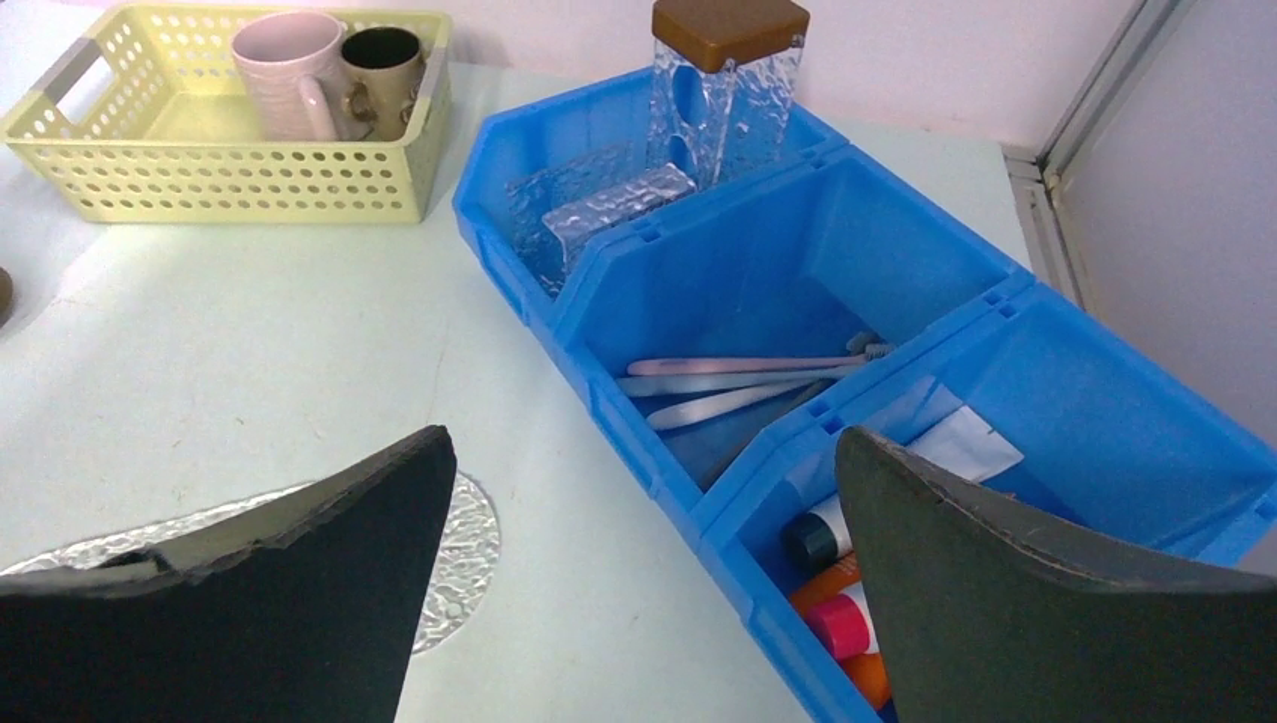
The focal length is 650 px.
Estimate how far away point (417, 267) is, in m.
0.51
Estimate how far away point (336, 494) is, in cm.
10.0
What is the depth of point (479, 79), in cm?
67.3
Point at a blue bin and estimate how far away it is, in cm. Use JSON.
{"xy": [1142, 466], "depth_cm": 35.2}
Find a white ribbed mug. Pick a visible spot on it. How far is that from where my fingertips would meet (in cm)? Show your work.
Where the fingertips would meet: pixel (641, 439), depth ≈ 14.9 cm
White ribbed mug: pixel (285, 48), depth ≈ 55.6 cm
Forward = object depth − fingertip depth = 55.6 − 14.9 = 40.7 cm
Right of the fingertips ≈ -31.0 cm
Down from the fingertips ≈ -29.1 cm
Distance = √(forward² + right² + down²) = √(40.7² + (-31.0)² + (-29.1)²) = 58.9 cm
